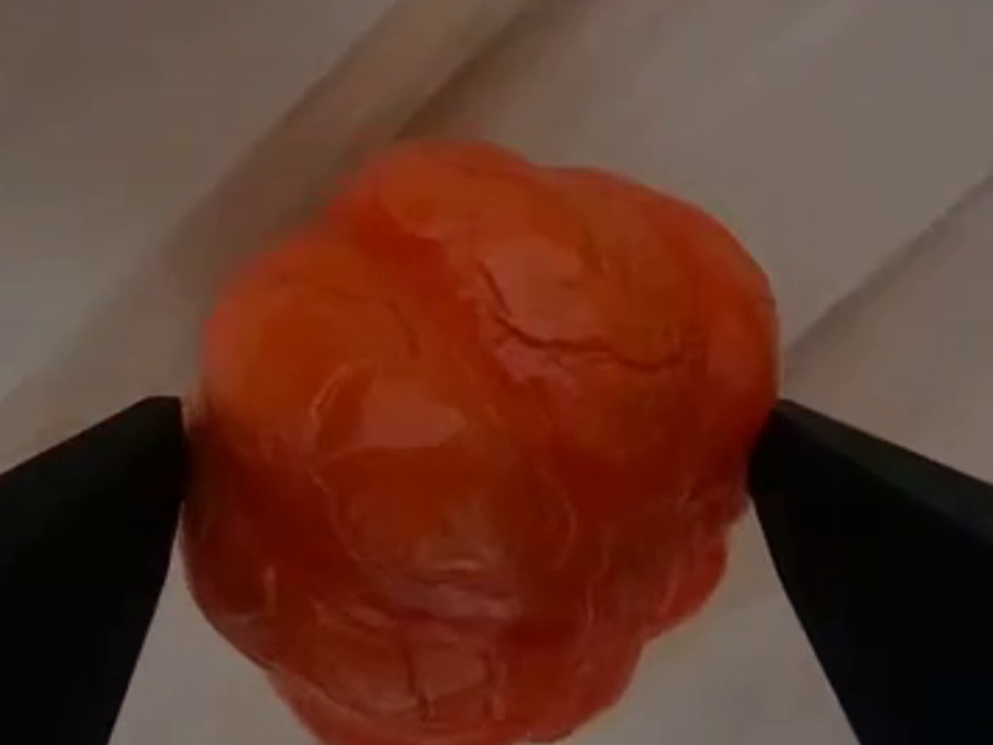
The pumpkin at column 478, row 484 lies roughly 0.024 m from the fingertips.
